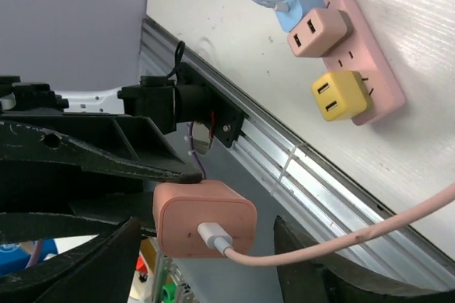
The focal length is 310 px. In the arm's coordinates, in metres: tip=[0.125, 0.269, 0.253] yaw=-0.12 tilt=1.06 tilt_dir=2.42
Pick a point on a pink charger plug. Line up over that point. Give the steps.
Pink charger plug: pixel (183, 206)
Where the gripper would land: (434, 153)
Error right in the picture ≈ 0.010 m (as if seen from straight overhead; perspective puts the point's pixel left of the landing spot)
Error up in the picture ≈ 0.017 m (as if seen from straight overhead; perspective puts the point's pixel below the landing spot)
Picture right, in the arm's axes = (cos(yaw), sin(yaw)) = (cos(-0.12), sin(-0.12)) = (0.993, -0.120)
Picture up, in the arm's axes = (-sin(yaw), cos(yaw)) = (0.120, 0.993)
Move = error right × picture right + error up × picture up = 0.010 × (0.993, -0.120) + 0.017 × (0.120, 0.993) = (0.012, 0.016) m
Target = tip + move = (0.125, 0.269) + (0.012, 0.016) = (0.137, 0.285) m
Length of the move = √(0.012² + 0.016²) = 0.02000 m
Lined up before moving (within 0.02 m)? 0.02000 ≥ 0.02, so no
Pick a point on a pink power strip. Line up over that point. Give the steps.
Pink power strip: pixel (360, 54)
Where the gripper would land: (434, 153)
Error right in the picture ≈ -0.069 m
Error up in the picture ≈ 0.084 m
Picture right, in the arm's axes = (cos(yaw), sin(yaw)) = (cos(-0.12), sin(-0.12)) = (0.993, -0.120)
Picture up, in the arm's axes = (-sin(yaw), cos(yaw)) = (0.120, 0.993)
Move = error right × picture right + error up × picture up = -0.069 × (0.993, -0.120) + 0.084 × (0.120, 0.993) = (-0.058, 0.092) m
Target = tip + move = (0.125, 0.269) + (-0.058, 0.092) = (0.067, 0.361) m
Length of the move = √((-0.058)² + 0.092²) = 0.109 m
Lined up before moving (within 0.02 m)? 0.109 ≥ 0.02, so no
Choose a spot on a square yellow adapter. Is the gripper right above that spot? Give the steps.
Square yellow adapter: pixel (343, 97)
Where the gripper would land: (434, 153)
Error right in the picture ≈ -0.052 m
Error up in the picture ≈ 0.048 m
Picture right, in the arm's axes = (cos(yaw), sin(yaw)) = (cos(-0.12), sin(-0.12)) = (0.993, -0.120)
Picture up, in the arm's axes = (-sin(yaw), cos(yaw)) = (0.120, 0.993)
Move = error right × picture right + error up × picture up = -0.052 × (0.993, -0.120) + 0.048 × (0.120, 0.993) = (-0.046, 0.054) m
Target = tip + move = (0.125, 0.269) + (-0.046, 0.054) = (0.079, 0.323) m
Length of the move = √((-0.046)² + 0.054²) = 0.071 m
Lined up (within 0.02 m)? 0.071 ≥ 0.02, so no
